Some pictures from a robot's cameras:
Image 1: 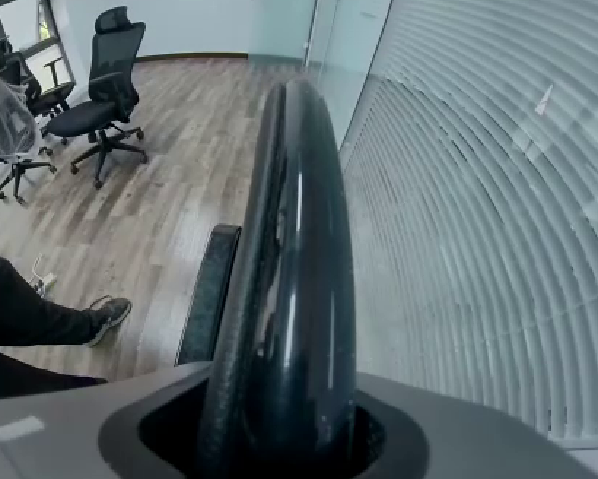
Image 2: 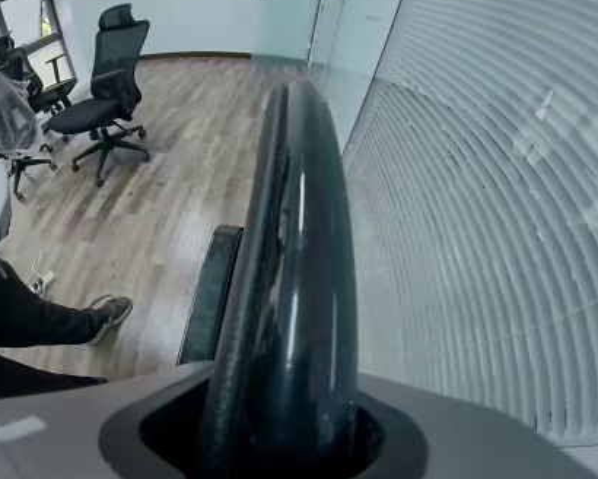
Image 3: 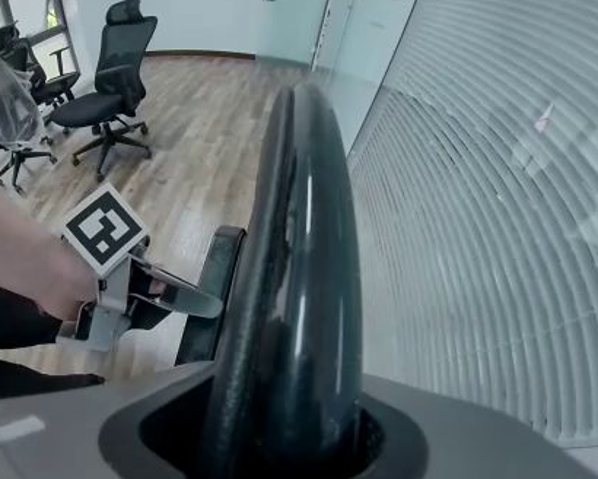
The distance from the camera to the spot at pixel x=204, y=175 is 138.7 cm.
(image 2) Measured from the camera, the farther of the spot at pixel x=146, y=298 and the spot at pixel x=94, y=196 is the spot at pixel x=94, y=196.
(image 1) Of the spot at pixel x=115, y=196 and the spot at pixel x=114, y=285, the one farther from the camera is the spot at pixel x=115, y=196.
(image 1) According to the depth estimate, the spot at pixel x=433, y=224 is 48.5 cm from the camera.
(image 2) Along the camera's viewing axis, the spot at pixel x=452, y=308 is 40.4 cm out.
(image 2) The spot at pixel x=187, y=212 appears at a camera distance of 121.2 cm.
